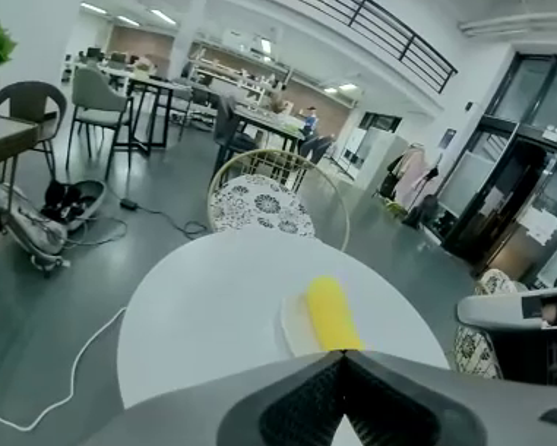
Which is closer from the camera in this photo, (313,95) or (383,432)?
(383,432)

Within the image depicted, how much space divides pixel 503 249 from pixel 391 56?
13.474 ft

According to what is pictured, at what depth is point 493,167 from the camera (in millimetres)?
2530

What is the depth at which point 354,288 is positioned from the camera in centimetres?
40.4

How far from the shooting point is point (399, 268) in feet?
6.791

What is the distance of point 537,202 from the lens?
1.792m

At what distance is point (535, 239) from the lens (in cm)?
171.8

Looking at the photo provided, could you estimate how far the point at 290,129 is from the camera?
190.7cm

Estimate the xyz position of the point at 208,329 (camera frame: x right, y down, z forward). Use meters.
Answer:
(-0.087, 0.123, 0.248)

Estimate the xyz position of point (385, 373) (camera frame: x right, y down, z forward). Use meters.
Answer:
(0.039, 0.060, 0.068)

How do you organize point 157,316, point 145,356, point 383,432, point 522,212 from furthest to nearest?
1. point 522,212
2. point 157,316
3. point 145,356
4. point 383,432

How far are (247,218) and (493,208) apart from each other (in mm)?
4075

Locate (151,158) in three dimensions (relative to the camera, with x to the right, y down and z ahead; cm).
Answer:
(-129.3, -64.5, 217.4)

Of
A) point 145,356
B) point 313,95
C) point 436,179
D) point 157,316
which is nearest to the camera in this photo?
point 145,356

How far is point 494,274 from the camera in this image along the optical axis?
0.459 meters

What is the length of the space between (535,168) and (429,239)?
221.7 cm

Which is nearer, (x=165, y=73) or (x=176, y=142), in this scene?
(x=165, y=73)

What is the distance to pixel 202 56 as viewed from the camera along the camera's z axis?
3744 millimetres

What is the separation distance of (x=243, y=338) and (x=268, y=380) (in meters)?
0.202

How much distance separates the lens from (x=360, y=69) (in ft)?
12.574

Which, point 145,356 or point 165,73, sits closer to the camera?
point 145,356

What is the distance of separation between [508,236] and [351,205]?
8.456ft

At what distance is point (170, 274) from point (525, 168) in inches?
176.39
